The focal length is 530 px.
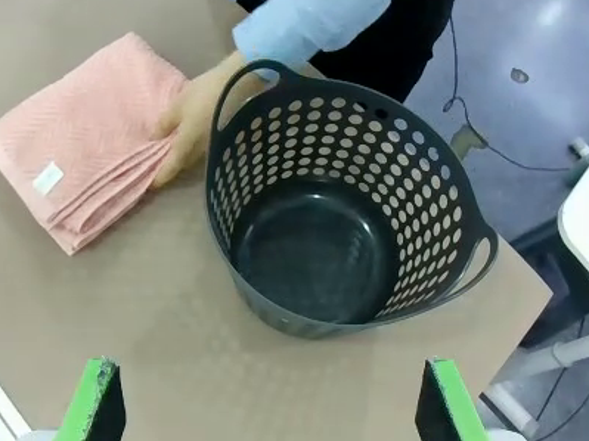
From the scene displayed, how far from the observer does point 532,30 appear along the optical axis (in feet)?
6.962

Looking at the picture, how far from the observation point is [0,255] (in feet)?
1.982

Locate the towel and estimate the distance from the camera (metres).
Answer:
(83, 145), 0.615 metres

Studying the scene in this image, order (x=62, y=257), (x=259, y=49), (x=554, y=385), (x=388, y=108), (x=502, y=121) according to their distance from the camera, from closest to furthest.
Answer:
(x=388, y=108) → (x=259, y=49) → (x=62, y=257) → (x=554, y=385) → (x=502, y=121)

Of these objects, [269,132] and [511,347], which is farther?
[511,347]

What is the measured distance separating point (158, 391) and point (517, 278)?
48.1cm

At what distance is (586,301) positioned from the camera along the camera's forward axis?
1.279m

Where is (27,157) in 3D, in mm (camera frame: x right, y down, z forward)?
(-328, -79, 599)

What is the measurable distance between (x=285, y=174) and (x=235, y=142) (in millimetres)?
137

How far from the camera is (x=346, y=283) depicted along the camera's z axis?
25.30 inches

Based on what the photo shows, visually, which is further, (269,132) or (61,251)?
(61,251)

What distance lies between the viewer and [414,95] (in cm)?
188.2

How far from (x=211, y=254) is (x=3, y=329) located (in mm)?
275

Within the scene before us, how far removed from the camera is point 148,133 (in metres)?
0.638

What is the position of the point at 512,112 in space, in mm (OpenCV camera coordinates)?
(846, -412, 1922)

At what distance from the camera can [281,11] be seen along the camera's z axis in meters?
0.544

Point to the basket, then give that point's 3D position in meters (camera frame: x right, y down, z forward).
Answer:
(349, 219), at (0.069, -0.002, 0.673)

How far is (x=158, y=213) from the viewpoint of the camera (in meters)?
0.651

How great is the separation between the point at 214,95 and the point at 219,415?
0.363 meters
